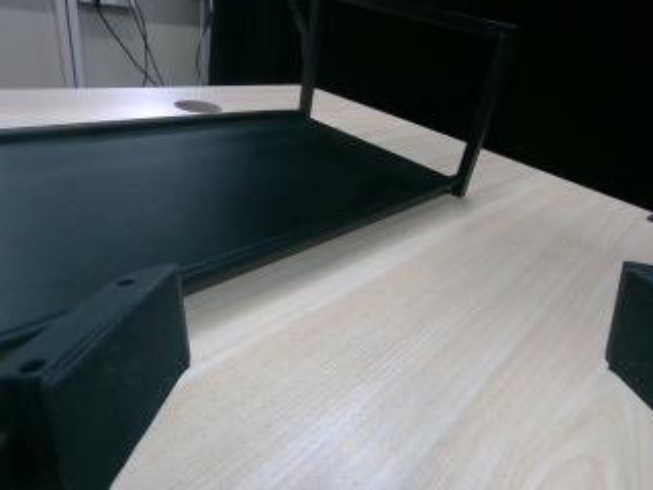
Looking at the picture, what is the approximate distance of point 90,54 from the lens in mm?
1490

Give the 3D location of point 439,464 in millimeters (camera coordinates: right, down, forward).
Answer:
(44, 85, 169)

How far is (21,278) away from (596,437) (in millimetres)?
275

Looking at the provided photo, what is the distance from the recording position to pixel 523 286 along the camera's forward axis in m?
0.292

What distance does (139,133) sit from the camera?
40.2cm

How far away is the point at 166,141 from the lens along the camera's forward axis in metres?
0.393

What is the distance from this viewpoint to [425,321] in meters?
0.244

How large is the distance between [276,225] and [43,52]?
1481mm

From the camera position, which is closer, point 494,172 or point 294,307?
point 294,307

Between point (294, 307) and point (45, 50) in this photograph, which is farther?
point (45, 50)

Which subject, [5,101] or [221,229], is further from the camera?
[5,101]

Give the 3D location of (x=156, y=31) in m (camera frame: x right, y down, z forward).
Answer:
(-0.589, -0.742, 1.584)

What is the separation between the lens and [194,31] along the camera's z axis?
5.491 feet

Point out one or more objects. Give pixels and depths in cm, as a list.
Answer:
- wooden tabletop (419, 346): 22.5 cm

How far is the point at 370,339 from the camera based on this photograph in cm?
22.5

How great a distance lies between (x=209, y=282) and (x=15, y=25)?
4.923 feet

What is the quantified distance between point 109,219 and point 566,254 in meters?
0.333

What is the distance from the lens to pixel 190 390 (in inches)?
7.21
